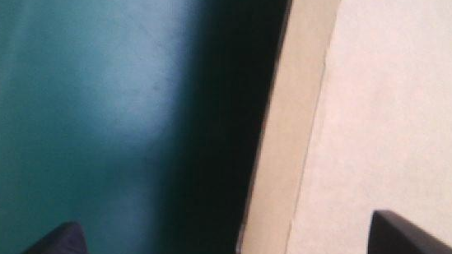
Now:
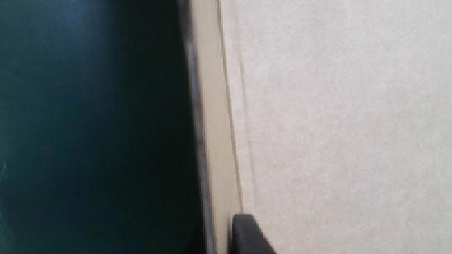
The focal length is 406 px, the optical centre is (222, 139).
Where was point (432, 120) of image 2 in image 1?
[431, 189]
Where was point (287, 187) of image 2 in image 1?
[328, 205]
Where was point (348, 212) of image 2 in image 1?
[361, 237]
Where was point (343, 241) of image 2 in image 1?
out of view
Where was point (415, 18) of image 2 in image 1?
[435, 116]
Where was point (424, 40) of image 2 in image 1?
[438, 133]
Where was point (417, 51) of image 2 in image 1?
[432, 138]
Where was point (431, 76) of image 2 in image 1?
[436, 158]
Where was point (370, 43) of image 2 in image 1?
[404, 123]
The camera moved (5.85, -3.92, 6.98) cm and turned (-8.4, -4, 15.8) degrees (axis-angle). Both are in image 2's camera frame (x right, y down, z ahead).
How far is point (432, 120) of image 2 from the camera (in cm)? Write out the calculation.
In image 1: (431, 189)
Lens distortion: small
Corrected for the turn = (431, 189) rotated by (8.4, 4, -15.8) degrees = (466, 66)
Shift in y = 66 - 120 = -54 px
Pixels from centre = 66 - 139 = -73 px
Depth = (focal length · move down - pixels from centre · move ahead) / shift = (406 · (-3.92) - (-73) · 6.98) / (-54) = (-1591.52 - (-509.54)) / (-54) = -1081.98 / (-54) = 20.0 cm
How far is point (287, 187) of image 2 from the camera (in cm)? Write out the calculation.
In image 1: (328, 205)
Lens distortion: small
Corrected for the turn = (328, 205) rotated by (8.4, 4, -15.8) degrees = (364, 111)
Shift in x = 364 - 287 = 77 px
Pixels from centre = 364 - 222 = 142 px
Depth = (focal length · move right - pixels from centre · move ahead) / shift = (406 · 5.85 - 142 · 6.98) / 77 = (2375.1 - 991.16) / 77 = 1383.94 / 77 = 18.0 cm
